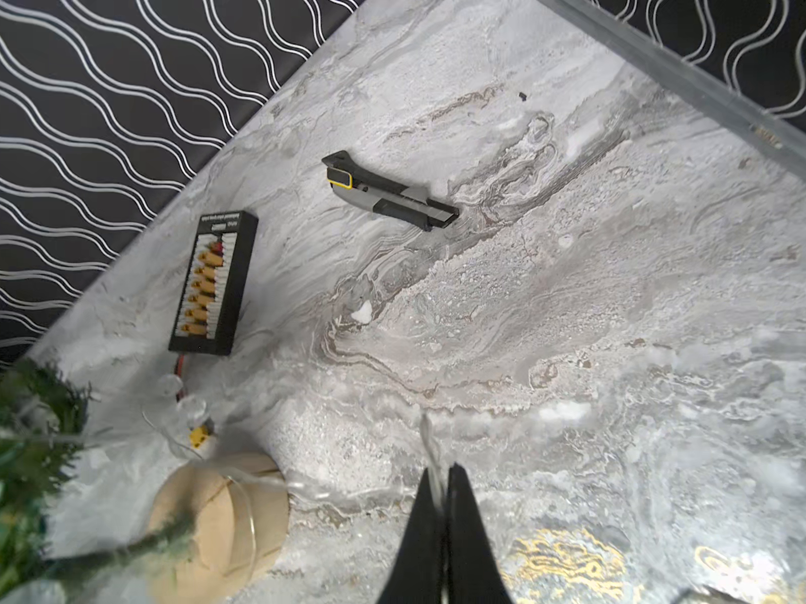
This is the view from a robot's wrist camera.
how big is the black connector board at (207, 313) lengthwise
14.2 cm.

